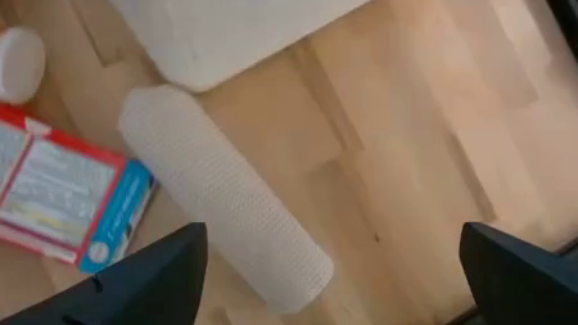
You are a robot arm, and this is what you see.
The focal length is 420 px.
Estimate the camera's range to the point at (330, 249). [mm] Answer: approx. 300 mm
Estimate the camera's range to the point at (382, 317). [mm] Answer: approx. 300 mm
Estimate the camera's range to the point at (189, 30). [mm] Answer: approx. 218 mm
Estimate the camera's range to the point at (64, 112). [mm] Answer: approx. 285 mm
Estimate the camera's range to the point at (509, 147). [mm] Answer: approx. 333 mm
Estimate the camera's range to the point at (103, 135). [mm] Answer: approx. 286 mm
